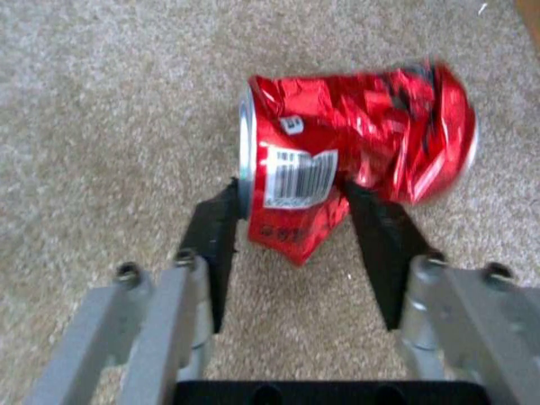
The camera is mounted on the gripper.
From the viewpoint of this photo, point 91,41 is 0.16 metres away.
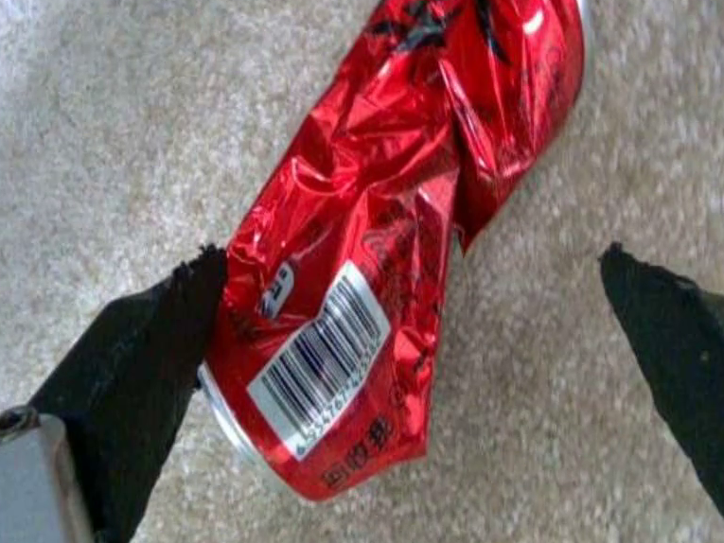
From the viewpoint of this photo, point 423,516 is 0.14 metres away.
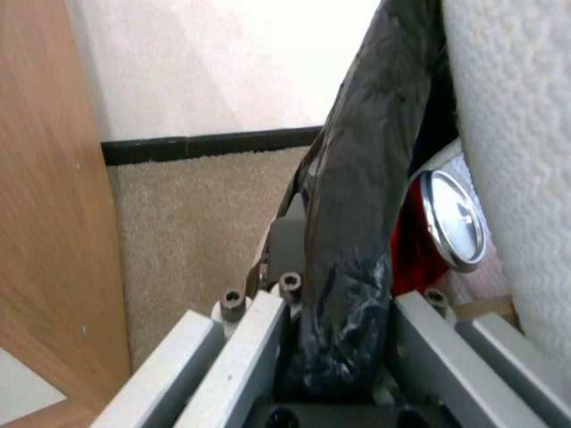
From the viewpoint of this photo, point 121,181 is 0.62 metres away.
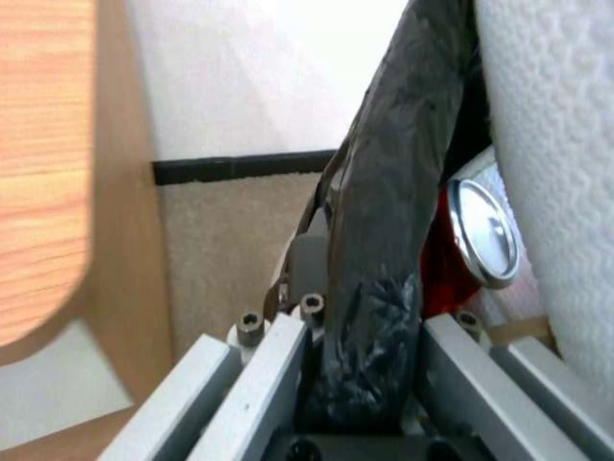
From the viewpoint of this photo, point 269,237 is 0.68 metres away.
